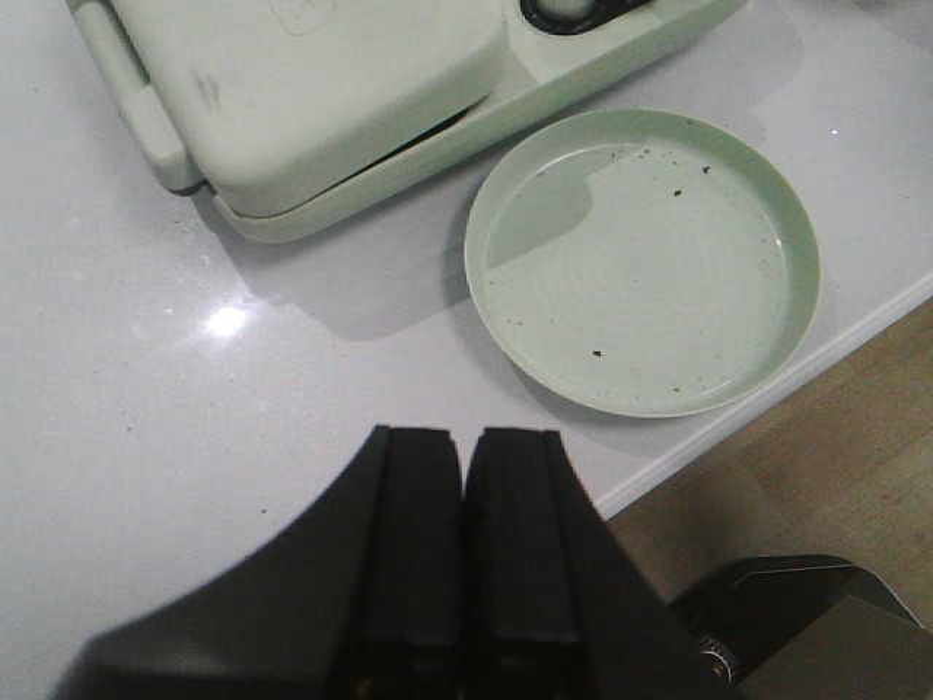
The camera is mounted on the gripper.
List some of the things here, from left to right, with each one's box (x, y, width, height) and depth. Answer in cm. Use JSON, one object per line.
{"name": "light green electric griddle", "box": [69, 0, 673, 242], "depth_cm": 32.7}
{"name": "light green plate", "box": [465, 111, 356, 306], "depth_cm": 39.4}

